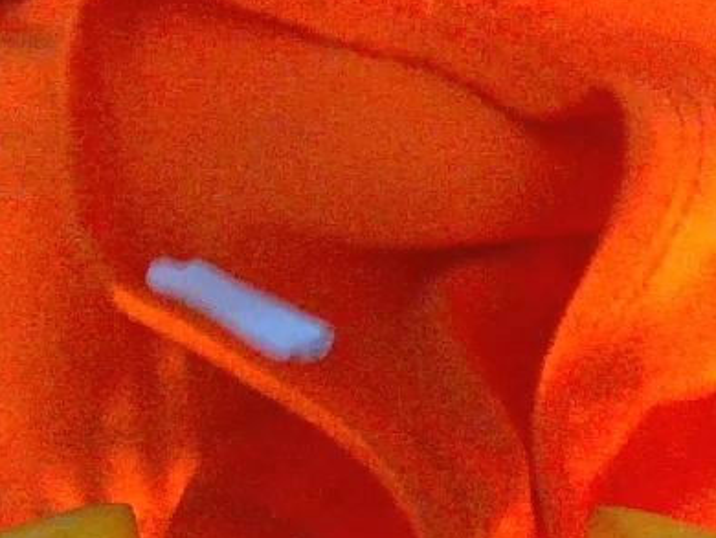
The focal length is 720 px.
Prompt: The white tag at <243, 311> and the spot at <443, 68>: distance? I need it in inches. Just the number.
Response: 2.3

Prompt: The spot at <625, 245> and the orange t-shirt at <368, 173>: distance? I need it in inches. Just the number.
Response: 1.7

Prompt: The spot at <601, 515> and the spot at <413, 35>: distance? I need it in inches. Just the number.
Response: 3.3

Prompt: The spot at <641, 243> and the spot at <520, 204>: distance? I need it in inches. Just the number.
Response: 1.0

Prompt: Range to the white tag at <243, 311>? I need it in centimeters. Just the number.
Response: 9.6

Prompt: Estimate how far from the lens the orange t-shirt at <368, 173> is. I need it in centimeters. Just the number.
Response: 12.0

